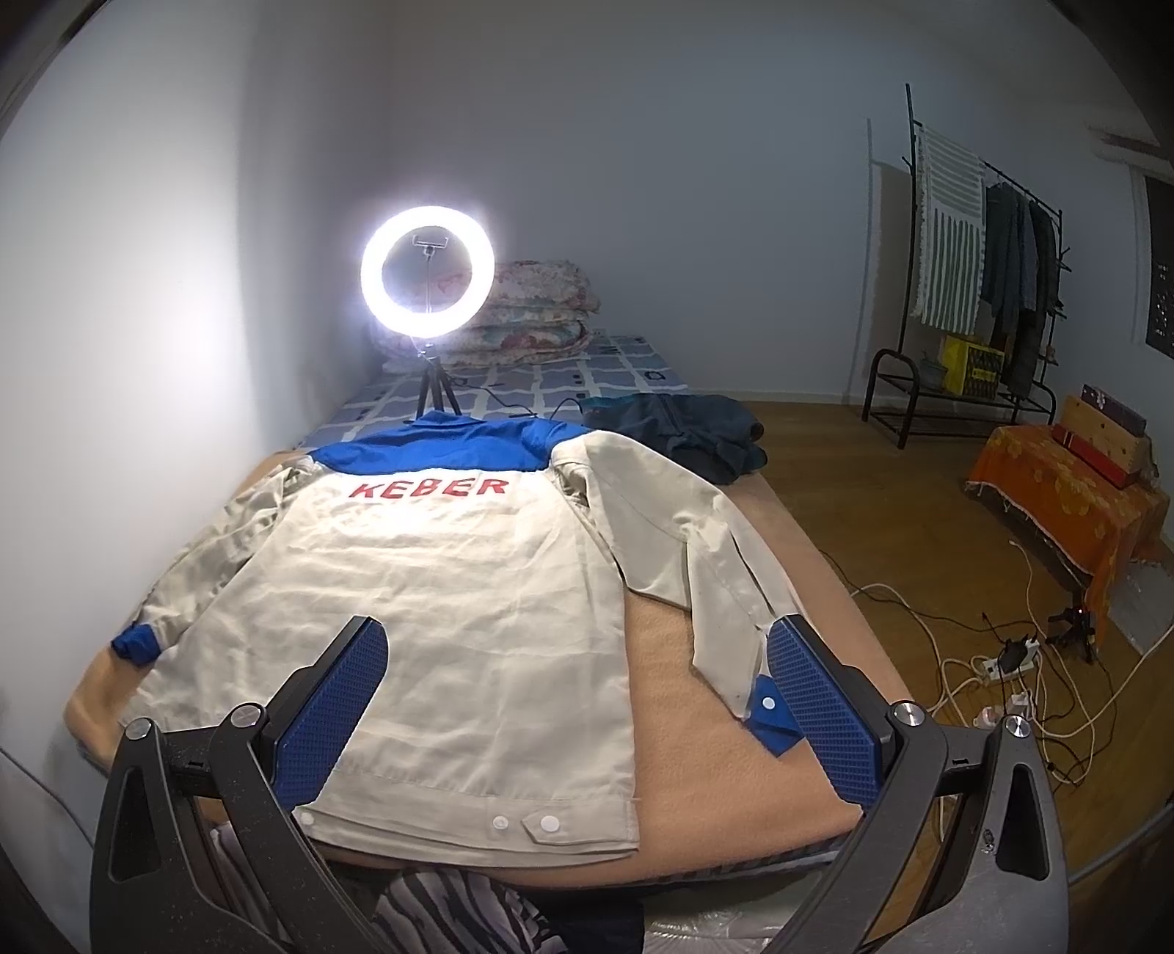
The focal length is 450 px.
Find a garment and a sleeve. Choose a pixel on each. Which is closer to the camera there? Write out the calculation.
Garment: at (703, 432), depth ≈ 61.0 cm
Sleeve: at (682, 544), depth ≈ 47.7 cm
Comparison: 47.7 < 61.0
Answer: sleeve
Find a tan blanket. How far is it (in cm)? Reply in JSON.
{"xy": [715, 800], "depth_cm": 23.1}
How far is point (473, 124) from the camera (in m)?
1.341
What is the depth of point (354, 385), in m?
1.319
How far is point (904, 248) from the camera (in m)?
1.700
